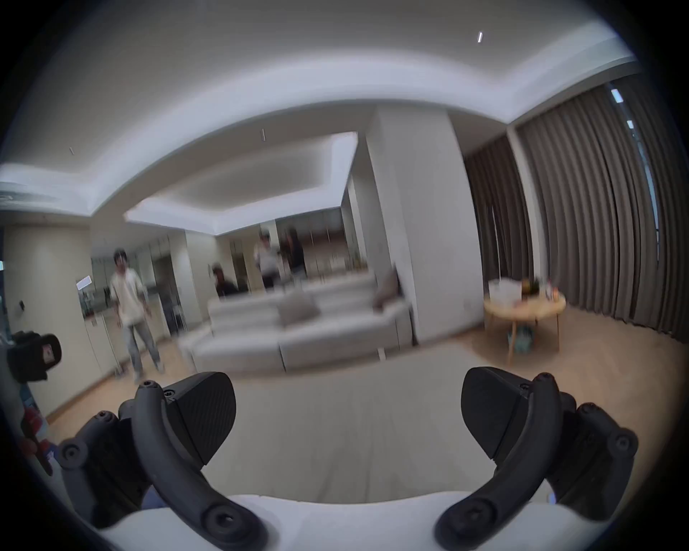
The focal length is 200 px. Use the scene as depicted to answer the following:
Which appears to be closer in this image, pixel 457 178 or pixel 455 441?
pixel 455 441

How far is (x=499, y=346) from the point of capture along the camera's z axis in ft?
5.049

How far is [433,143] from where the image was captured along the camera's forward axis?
66.50 inches

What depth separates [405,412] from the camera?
0.643 metres

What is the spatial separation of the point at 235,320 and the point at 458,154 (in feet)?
10.663

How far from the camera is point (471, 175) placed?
2.829 m

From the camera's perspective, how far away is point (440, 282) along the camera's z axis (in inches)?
71.30

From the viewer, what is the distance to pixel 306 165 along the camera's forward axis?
9.400ft

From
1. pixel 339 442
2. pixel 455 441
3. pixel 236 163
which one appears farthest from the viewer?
pixel 236 163

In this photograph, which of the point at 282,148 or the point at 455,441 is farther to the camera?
the point at 282,148

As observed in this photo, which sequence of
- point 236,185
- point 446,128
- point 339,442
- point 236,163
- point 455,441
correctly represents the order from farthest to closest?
point 236,185 > point 236,163 > point 446,128 > point 339,442 > point 455,441

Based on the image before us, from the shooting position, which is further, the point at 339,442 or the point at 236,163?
the point at 236,163

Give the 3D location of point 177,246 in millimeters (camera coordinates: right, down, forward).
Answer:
(-4050, -704, 3888)

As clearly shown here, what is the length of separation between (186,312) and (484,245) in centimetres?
652.6

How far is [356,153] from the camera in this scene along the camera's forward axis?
7.840 feet

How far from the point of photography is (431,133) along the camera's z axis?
167.6 centimetres

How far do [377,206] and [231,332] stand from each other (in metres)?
2.294

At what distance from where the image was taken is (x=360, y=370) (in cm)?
103.6

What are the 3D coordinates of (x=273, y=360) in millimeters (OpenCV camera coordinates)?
(-684, 817, 1799)

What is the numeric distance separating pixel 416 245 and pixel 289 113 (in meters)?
1.645

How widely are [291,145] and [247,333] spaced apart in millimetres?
2272

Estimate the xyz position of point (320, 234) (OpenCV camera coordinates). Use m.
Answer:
(-0.584, -1.026, 5.021)

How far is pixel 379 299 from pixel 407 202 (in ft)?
3.233
